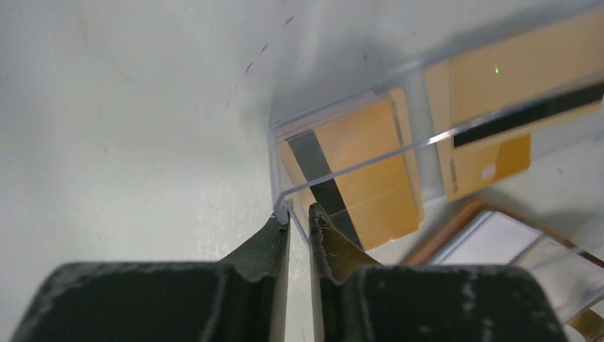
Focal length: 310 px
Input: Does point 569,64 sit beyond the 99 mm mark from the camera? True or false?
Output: true
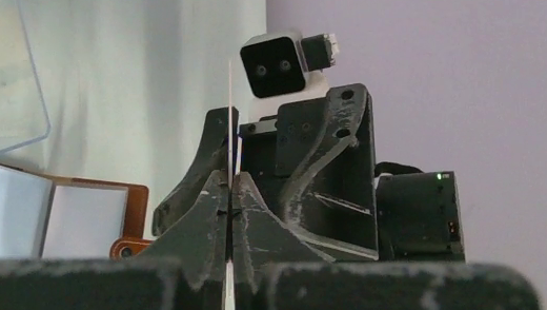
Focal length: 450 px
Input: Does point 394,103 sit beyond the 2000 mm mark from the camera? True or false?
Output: false
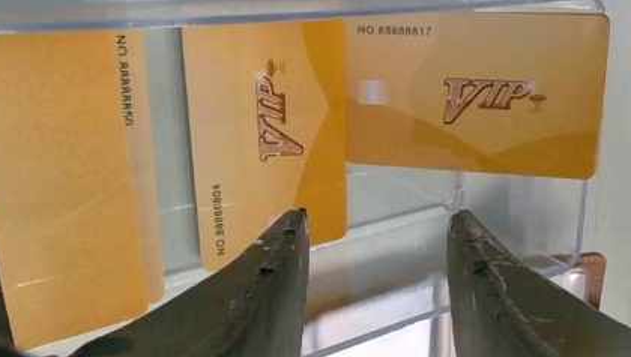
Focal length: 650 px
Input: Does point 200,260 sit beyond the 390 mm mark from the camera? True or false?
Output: false
